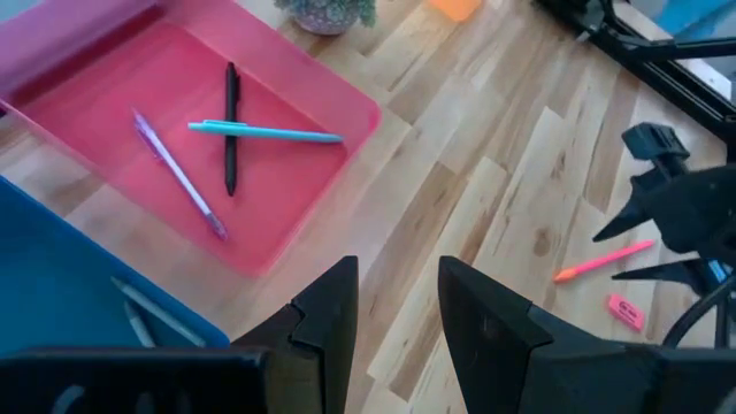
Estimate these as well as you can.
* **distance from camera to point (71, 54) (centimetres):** 32.6
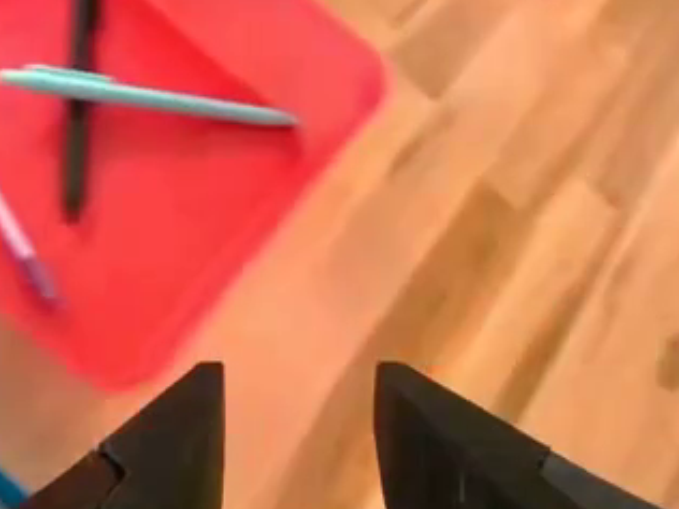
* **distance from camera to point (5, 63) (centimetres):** 30.9
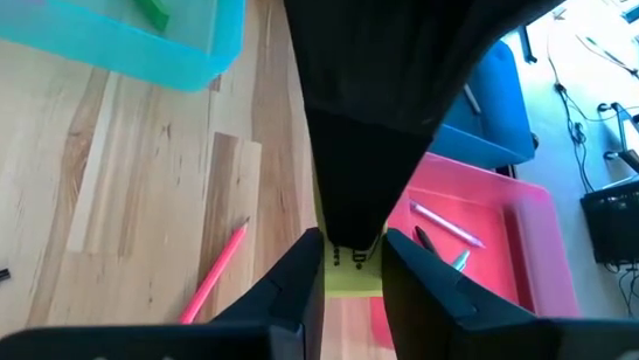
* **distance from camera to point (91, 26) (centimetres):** 24.6
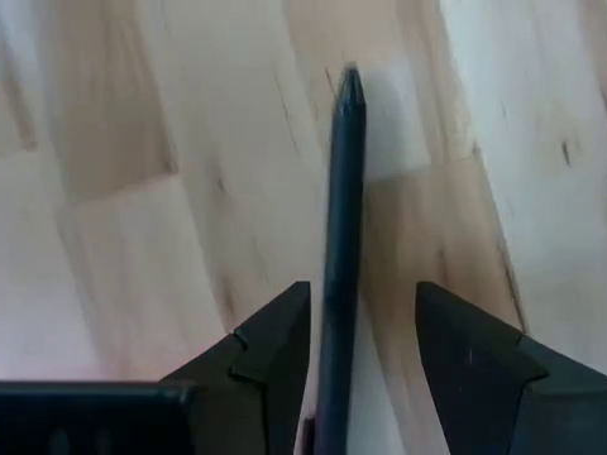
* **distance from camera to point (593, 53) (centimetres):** 10.9
